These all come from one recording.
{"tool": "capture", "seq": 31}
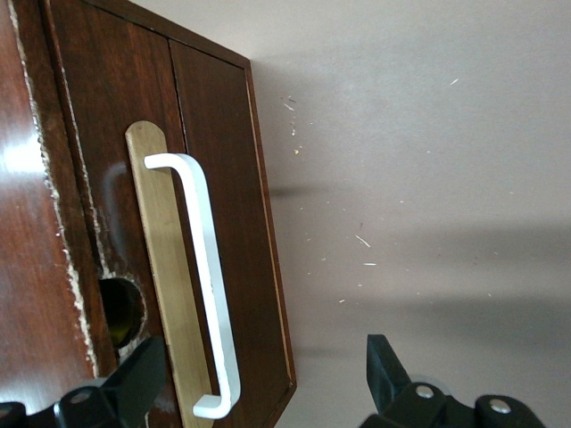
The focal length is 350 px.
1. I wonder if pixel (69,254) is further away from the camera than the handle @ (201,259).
No.
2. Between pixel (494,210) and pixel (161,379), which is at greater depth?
Pixel (494,210).
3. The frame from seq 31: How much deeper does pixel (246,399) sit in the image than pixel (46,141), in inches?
About 5.2 inches.
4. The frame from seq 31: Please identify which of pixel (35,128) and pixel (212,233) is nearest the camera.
Pixel (35,128).
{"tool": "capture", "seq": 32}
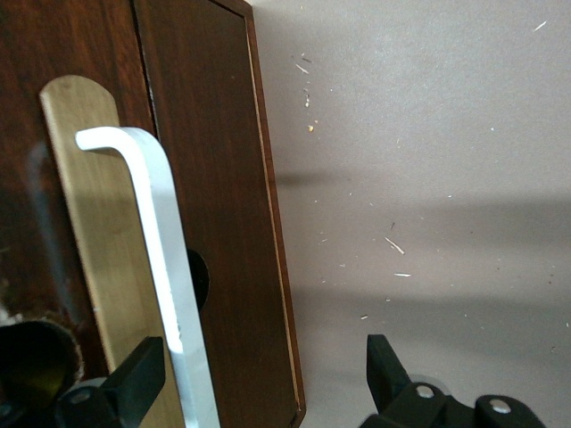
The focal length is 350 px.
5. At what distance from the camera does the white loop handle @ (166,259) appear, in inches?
About 5.0 inches.
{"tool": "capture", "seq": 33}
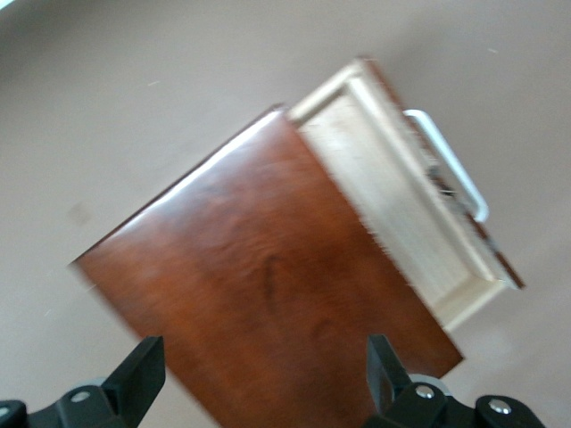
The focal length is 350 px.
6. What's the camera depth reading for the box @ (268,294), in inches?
About 13.9 inches.
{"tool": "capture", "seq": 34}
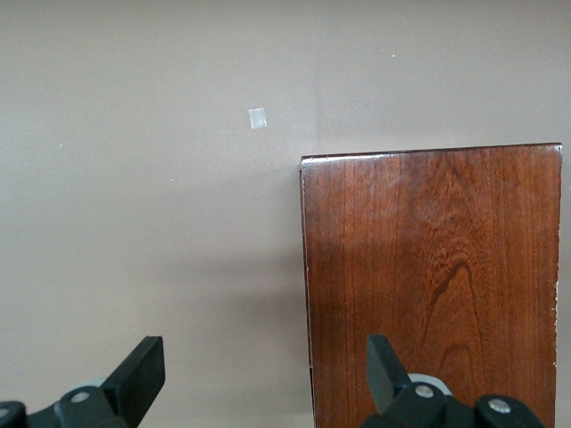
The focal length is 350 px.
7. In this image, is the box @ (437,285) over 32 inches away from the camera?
No.
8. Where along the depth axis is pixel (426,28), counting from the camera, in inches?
About 20.7 inches.
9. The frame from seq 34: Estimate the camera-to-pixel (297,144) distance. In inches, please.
About 21.4 inches.
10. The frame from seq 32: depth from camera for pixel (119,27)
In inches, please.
About 5.9 inches.
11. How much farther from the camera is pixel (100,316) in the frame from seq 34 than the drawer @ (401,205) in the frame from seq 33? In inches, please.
4.9 inches.
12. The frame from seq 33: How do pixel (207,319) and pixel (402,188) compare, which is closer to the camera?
Pixel (207,319).
